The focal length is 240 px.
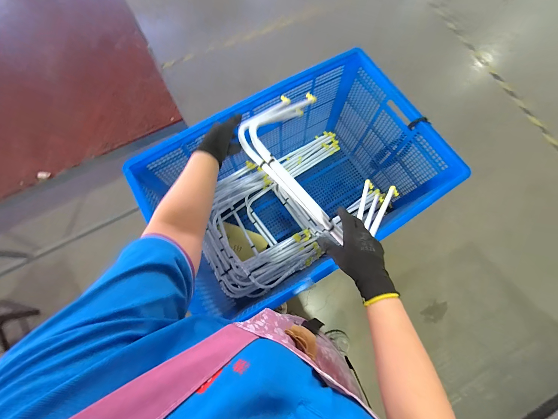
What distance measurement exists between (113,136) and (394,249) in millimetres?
1515

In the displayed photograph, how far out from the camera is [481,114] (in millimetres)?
1888

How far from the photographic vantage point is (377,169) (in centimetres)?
129.9

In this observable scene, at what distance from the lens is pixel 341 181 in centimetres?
142.5

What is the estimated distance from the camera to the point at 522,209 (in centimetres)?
175.3

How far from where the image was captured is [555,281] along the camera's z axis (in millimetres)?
1486

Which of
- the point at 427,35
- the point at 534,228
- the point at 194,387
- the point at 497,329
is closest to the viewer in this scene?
the point at 194,387

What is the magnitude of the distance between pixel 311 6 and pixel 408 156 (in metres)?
1.696

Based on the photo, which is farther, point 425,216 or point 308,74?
point 425,216

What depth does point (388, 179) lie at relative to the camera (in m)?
1.259

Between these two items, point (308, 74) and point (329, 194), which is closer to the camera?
point (308, 74)

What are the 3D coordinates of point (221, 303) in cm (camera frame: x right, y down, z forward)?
(-23.5, 38.1, 96.5)

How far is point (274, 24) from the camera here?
1974 mm

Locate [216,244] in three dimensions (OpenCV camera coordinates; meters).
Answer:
(-0.300, 0.171, 1.150)

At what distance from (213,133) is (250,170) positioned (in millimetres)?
845

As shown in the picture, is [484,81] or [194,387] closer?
[194,387]

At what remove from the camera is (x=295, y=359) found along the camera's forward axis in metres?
0.224

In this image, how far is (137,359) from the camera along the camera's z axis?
189mm

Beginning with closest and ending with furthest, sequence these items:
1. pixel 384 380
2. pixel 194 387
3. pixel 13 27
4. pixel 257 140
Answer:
pixel 194 387
pixel 384 380
pixel 257 140
pixel 13 27

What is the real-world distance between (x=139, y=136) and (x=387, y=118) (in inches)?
39.49

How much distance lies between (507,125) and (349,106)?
55.23 inches

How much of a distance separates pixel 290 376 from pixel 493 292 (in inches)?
68.94

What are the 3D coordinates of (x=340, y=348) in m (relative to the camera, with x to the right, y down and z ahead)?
(0.306, 0.695, 1.188)
